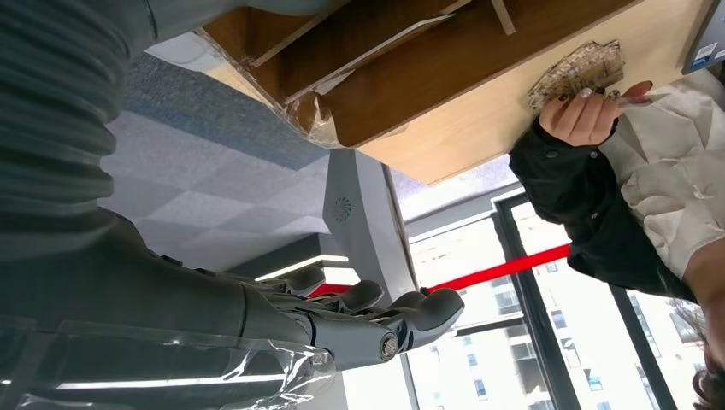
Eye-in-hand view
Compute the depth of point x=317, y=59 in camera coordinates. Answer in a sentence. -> In camera coordinates, point x=317, y=59 has a depth of 17.3 centimetres.
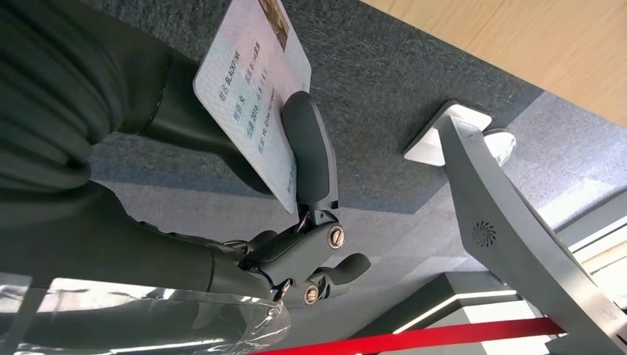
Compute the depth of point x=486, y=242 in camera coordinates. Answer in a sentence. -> In camera coordinates, point x=486, y=242 has a depth of 109.9 centimetres.
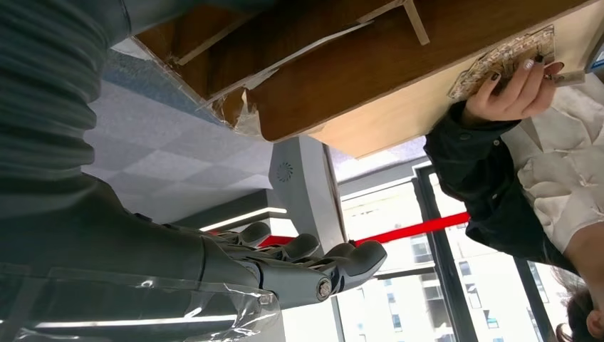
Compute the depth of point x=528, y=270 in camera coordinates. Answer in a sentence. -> In camera coordinates, point x=528, y=270 has a depth of 284.0 centimetres.
